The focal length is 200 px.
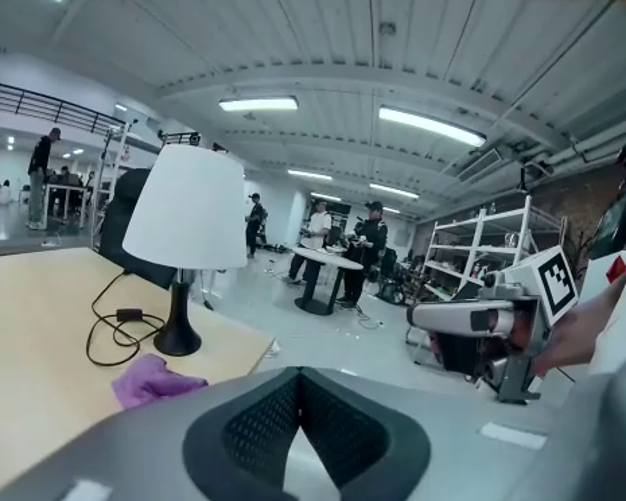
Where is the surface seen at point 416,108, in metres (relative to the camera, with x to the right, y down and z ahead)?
(1.311, -1.789, 2.163)

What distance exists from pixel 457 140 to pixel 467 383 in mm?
3109

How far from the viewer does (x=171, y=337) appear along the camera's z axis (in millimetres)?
301

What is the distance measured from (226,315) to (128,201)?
5.056 feet

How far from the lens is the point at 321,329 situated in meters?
2.156

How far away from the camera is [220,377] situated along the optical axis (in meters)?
0.295

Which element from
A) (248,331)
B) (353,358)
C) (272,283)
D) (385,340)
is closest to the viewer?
(248,331)

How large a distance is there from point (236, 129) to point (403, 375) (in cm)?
515.5

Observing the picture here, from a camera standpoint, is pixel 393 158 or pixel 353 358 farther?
pixel 393 158

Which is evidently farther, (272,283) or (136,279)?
(272,283)

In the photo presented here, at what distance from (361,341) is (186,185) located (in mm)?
2275

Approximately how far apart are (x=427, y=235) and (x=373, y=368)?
4327 millimetres

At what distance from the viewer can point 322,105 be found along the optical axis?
267.9 cm

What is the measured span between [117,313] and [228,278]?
288.5 centimetres

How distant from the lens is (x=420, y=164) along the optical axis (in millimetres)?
3424

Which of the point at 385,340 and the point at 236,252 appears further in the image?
the point at 385,340

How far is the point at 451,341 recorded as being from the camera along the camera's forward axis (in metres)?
0.183

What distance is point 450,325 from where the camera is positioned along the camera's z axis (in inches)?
6.57

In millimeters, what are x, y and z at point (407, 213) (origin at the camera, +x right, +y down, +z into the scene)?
(2467, -988, 5106)

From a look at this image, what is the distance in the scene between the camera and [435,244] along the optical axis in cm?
422.8

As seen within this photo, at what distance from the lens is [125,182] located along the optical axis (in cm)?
60.3

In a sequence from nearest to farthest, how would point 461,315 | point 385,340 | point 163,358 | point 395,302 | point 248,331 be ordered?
point 461,315 < point 163,358 < point 248,331 < point 385,340 < point 395,302

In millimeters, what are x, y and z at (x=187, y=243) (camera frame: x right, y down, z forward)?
(-154, -11, 225)
